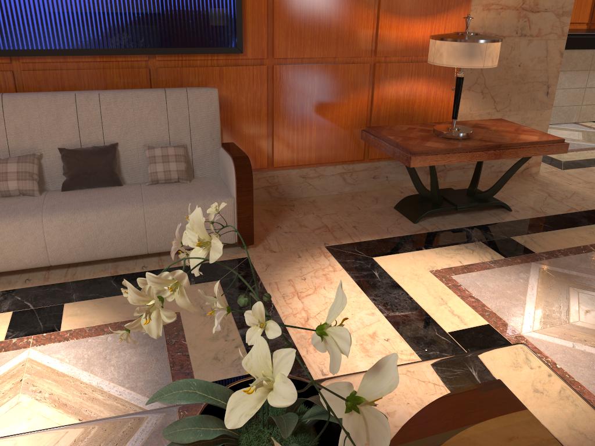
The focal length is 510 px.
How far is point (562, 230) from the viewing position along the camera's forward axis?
3633 mm

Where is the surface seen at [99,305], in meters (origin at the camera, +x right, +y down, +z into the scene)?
(-1.02, 0.53, 2.64)

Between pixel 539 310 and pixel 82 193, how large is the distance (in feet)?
8.54

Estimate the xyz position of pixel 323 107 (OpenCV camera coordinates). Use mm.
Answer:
(198, -715, 3859)

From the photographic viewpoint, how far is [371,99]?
399cm

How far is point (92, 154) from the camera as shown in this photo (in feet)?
10.1

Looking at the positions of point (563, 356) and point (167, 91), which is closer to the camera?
point (563, 356)

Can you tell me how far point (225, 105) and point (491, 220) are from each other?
209 centimetres

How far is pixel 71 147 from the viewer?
309 centimetres

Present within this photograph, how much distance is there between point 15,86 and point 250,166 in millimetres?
1540

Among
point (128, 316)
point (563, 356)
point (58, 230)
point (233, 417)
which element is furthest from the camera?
point (58, 230)

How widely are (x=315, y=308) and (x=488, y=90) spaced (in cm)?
271

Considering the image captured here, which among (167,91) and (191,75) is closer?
(167,91)

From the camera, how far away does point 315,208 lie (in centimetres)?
392

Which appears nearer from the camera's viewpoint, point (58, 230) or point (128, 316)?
point (128, 316)

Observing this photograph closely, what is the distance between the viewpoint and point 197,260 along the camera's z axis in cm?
101

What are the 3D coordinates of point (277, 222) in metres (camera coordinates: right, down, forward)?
(-0.14, 0.14, 3.66)

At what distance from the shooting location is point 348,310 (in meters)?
2.64

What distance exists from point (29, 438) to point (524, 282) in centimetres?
259

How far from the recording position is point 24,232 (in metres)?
2.76

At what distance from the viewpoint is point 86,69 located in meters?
3.24

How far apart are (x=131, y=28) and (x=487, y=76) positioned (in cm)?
283

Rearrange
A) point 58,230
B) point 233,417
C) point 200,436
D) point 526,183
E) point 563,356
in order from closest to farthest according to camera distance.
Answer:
1. point 233,417
2. point 200,436
3. point 563,356
4. point 58,230
5. point 526,183
